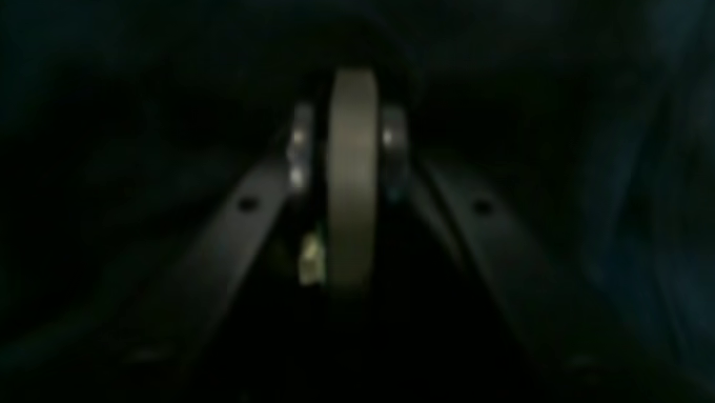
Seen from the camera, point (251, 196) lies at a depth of 87mm.
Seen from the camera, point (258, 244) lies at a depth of 77mm.
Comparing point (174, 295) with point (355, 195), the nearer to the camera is point (174, 295).
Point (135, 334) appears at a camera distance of 62mm.
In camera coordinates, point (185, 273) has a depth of 72mm.
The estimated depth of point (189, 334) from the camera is 62mm.
